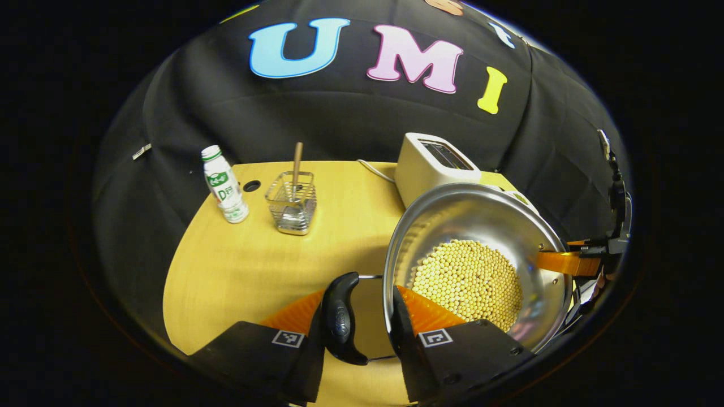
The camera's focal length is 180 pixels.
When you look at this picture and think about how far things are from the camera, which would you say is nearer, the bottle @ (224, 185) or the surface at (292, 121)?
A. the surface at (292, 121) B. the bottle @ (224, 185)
B.
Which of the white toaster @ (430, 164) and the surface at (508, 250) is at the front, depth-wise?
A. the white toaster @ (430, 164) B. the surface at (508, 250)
B.
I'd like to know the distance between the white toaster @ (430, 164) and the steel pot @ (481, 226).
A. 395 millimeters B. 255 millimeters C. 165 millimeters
C.
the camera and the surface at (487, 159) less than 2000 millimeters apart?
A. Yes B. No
A.
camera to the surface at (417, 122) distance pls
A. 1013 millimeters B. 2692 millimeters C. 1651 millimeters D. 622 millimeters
D.
